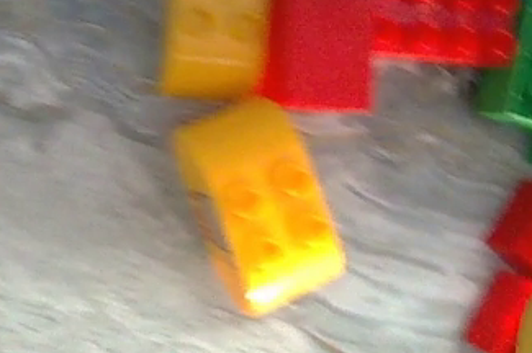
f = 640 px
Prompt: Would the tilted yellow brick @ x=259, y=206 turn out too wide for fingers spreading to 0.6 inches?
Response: Yes

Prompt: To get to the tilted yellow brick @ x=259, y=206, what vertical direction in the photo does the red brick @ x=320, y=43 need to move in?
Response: Down

